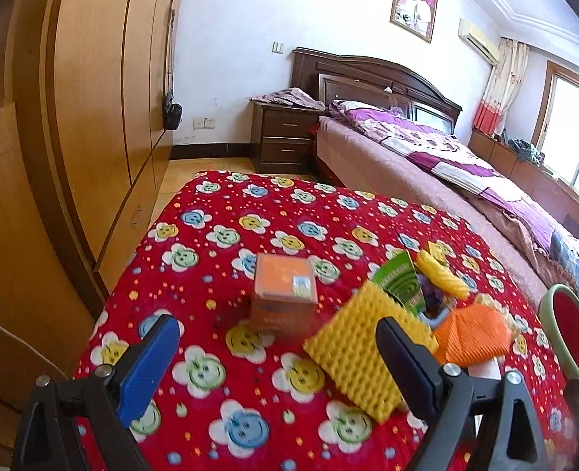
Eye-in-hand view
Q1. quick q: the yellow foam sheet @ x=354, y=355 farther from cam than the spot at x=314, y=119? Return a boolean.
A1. False

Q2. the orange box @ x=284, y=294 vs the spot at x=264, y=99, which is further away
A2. The spot at x=264, y=99

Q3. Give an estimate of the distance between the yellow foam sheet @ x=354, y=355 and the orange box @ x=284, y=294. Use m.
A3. Approximately 0.068 m

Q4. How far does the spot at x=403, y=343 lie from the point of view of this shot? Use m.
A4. Approximately 0.084 m

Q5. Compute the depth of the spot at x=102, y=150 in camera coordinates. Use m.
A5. Approximately 0.473 m

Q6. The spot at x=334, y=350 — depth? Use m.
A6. Approximately 0.165 m

